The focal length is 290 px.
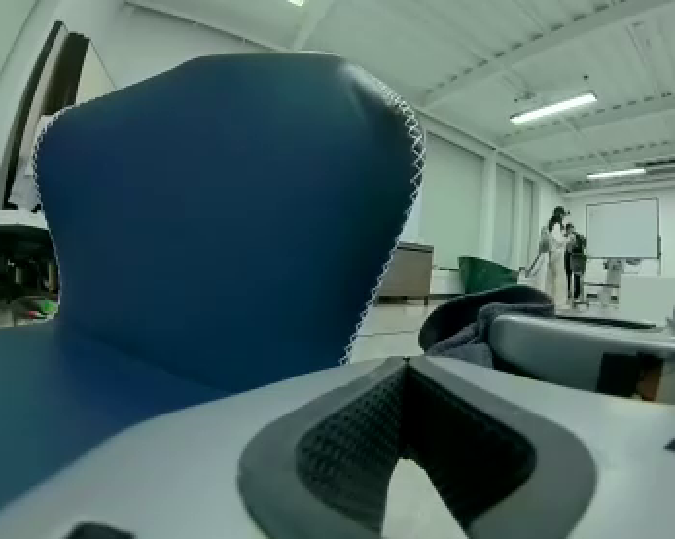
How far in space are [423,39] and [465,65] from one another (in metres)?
0.659

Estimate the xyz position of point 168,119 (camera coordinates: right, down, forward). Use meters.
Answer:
(-0.213, -0.170, 0.316)

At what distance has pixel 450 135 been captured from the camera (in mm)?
4081

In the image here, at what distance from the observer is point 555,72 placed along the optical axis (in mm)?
2302

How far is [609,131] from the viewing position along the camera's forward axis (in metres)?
3.025

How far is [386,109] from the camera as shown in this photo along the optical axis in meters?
0.235

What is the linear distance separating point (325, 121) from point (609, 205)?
5.201 m

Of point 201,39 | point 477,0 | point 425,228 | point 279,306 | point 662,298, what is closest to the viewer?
point 279,306

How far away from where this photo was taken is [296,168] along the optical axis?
268mm

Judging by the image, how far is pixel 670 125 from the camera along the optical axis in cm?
227.2

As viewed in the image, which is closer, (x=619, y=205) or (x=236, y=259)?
(x=236, y=259)

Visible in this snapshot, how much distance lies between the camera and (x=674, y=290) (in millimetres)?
1301

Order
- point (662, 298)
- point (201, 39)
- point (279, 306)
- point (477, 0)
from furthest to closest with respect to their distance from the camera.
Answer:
1. point (201, 39)
2. point (477, 0)
3. point (662, 298)
4. point (279, 306)

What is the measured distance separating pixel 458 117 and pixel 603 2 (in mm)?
2726

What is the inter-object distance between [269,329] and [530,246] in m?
5.743

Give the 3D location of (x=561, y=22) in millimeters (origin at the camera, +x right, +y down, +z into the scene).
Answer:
(1995, -2269, 1599)

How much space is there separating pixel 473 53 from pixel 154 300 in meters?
3.632

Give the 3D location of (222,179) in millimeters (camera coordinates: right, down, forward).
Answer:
(-116, -85, 282)

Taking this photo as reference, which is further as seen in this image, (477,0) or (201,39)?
(201,39)

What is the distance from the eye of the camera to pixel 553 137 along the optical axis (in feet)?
11.482

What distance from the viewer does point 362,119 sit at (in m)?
0.255

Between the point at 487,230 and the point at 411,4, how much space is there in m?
3.687

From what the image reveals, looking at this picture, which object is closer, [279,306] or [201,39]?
[279,306]
